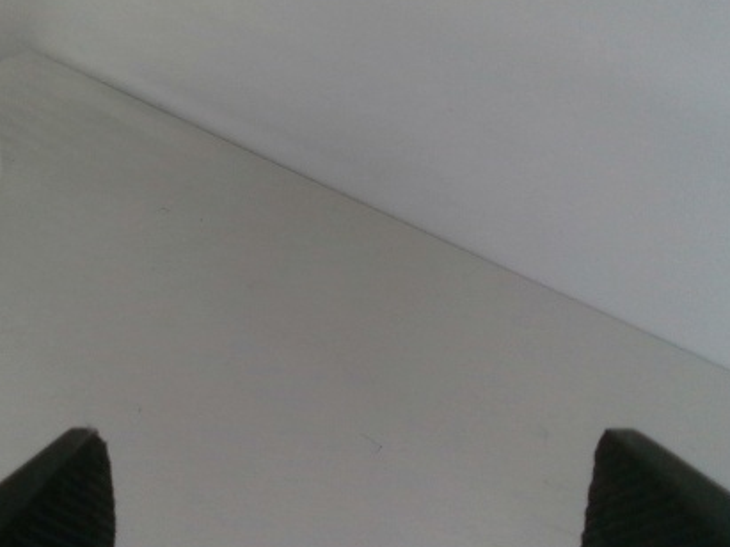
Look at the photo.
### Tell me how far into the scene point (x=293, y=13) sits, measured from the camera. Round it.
roughly 63 cm

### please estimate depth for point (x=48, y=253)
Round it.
roughly 59 cm

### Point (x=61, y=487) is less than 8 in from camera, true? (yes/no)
yes

